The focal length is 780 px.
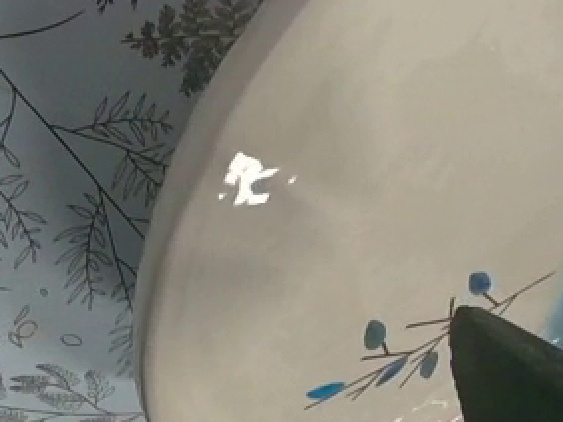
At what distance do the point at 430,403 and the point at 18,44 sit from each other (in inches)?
6.55

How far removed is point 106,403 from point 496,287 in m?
0.129

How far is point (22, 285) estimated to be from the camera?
206 millimetres

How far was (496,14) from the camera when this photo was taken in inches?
6.17

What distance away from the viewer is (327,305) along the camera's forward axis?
0.185 metres

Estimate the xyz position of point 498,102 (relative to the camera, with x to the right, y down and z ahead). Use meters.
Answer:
(0.047, -0.024, 0.175)

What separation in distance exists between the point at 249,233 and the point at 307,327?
0.139 ft

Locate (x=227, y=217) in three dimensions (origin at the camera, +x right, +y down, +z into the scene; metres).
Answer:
(-0.010, 0.001, 0.143)

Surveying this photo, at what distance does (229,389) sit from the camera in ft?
0.596

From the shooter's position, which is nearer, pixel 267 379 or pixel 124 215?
pixel 267 379

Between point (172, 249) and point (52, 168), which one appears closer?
point (172, 249)

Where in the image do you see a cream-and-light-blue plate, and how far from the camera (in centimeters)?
[482, 122], 17.6 centimeters

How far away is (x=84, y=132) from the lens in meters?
0.190

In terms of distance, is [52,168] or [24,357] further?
[24,357]

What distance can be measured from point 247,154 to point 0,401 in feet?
0.452

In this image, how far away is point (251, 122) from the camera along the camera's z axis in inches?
5.13

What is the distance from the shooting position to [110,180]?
0.203m

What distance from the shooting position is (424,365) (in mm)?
233
